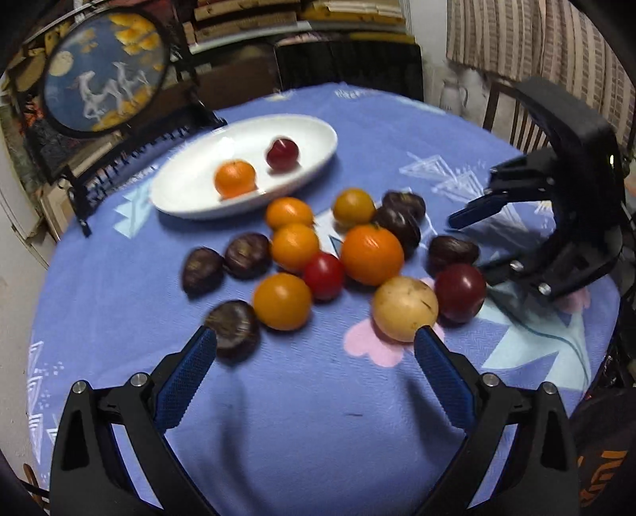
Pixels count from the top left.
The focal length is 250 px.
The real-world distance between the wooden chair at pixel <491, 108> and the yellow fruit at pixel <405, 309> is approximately 33 inches.
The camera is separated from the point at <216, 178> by 9 inches.
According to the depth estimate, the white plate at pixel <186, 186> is 11 inches from the camera.
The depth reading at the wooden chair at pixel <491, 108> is 20 inches.
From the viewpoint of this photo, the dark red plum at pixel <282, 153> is 10 inches away.
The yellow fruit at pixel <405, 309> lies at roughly 5 inches from the camera.
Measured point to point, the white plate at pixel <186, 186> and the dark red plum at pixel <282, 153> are 6 inches apart.
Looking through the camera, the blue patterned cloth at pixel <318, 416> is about 5 inches away.
